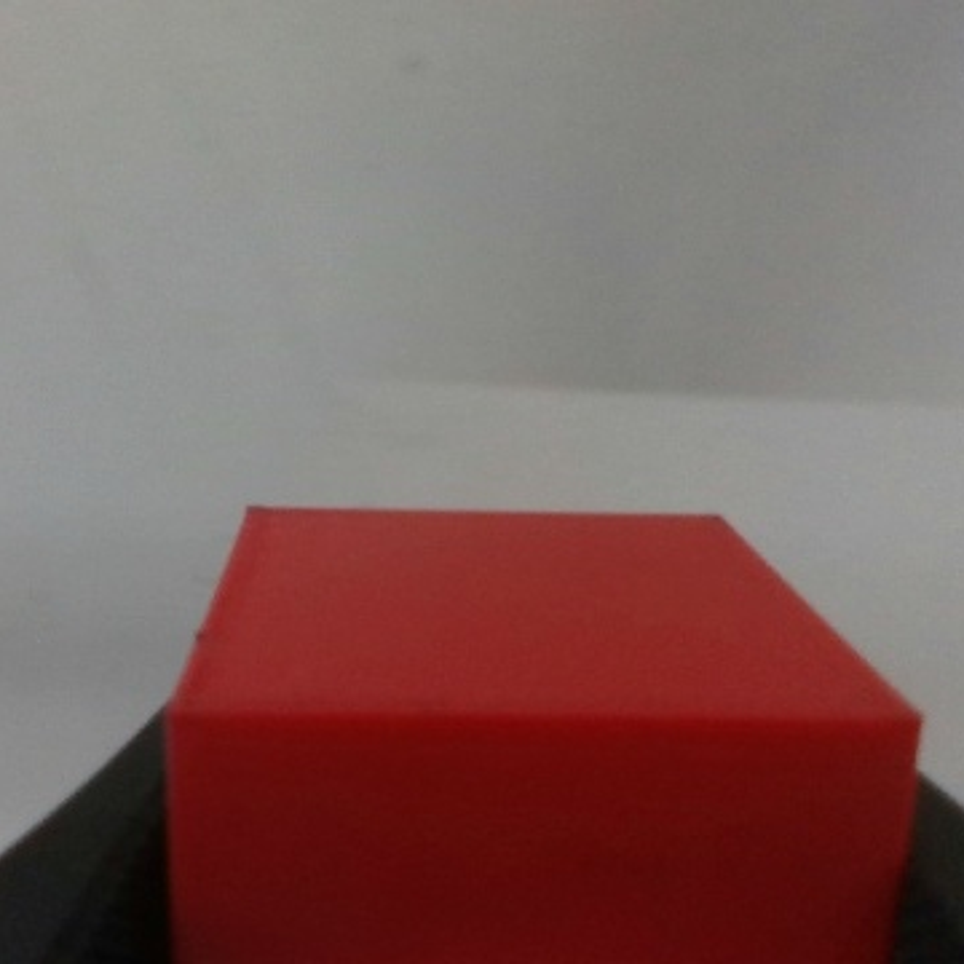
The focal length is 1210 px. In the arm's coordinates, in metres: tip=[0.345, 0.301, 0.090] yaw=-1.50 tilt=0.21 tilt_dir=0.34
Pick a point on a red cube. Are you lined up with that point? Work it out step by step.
Red cube: at (536, 737)
Spot straight below the gripper: (491, 802)
Offset right in the picture ~ 0.004 m
Offset up in the picture ~ 0.015 m
Picture right, in the arm's axes = (cos(yaw), sin(yaw)) = (cos(-1.50), sin(-1.50)) = (0.071, -0.997)
Picture up, in the arm's axes = (-sin(yaw), cos(yaw)) = (0.997, 0.071)
Move = offset right * picture right + offset up * picture up = 0.004 * (0.071, -0.997) + 0.015 * (0.997, 0.071) = (0.015, -0.003) m
Goal = tip + move = (0.345, 0.301) + (0.015, -0.003) = (0.360, 0.298) m
Length of the move = sqrt(0.015**2 + (-0.003)**2) = 0.015 m
Lined up (within 0.02 m)? 0.015 < 0.02, so yes
